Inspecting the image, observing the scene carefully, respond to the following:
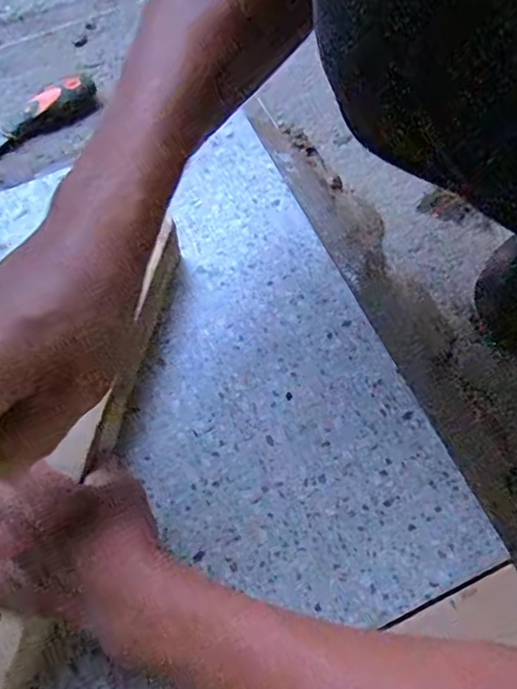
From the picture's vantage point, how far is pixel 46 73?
0.68 m

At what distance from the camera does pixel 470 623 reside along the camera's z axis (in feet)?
1.25

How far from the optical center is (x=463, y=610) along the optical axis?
385 millimetres

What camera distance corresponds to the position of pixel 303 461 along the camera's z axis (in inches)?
17.09

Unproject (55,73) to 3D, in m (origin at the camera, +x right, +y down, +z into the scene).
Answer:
(-0.241, -0.319, 0.683)

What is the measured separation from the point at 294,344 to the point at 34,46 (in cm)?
50.7

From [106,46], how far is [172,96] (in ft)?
1.55

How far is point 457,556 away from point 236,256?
314 mm

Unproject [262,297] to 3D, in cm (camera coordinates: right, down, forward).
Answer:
(0.5, -3.9, 49.7)

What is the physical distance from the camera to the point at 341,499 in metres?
0.42

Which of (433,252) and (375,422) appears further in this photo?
(433,252)

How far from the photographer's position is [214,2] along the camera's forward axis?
0.997 feet

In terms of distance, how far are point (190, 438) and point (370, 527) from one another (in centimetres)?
15.8

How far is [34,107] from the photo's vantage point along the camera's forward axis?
62.5cm

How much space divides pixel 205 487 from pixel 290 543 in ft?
0.26

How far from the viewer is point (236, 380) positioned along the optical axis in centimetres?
46.5

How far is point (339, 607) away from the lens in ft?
1.27

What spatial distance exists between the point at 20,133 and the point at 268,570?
1.735ft

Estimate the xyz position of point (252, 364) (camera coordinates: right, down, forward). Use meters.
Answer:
(-0.004, 0.020, 0.471)
